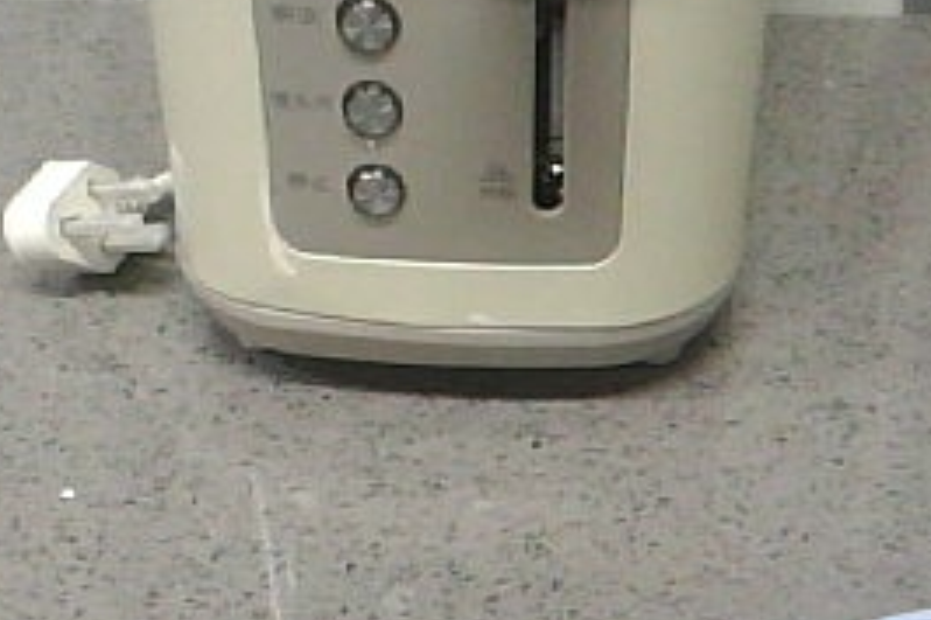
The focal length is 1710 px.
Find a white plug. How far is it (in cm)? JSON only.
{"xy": [75, 218], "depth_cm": 47.2}
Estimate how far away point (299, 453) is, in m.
0.429
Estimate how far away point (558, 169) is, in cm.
39.8
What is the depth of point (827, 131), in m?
0.566
